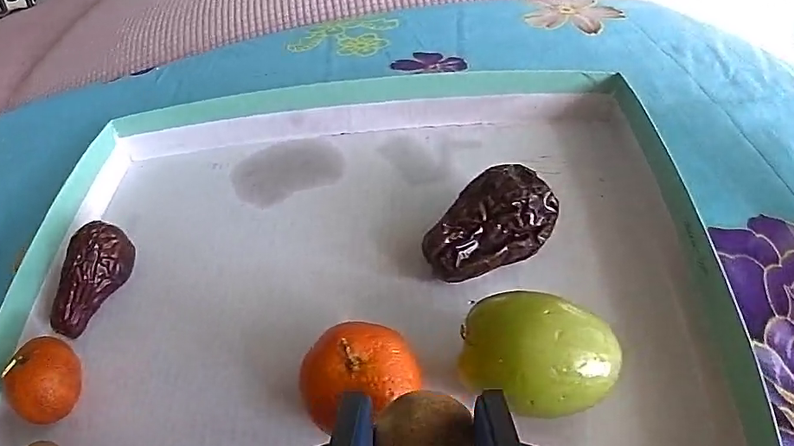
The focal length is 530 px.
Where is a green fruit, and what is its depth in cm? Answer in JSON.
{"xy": [537, 348], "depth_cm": 14.8}
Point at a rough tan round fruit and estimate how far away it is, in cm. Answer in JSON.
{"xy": [421, 442], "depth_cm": 12.1}
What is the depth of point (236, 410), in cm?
18.1
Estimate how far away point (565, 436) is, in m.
0.166
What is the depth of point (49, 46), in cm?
58.0
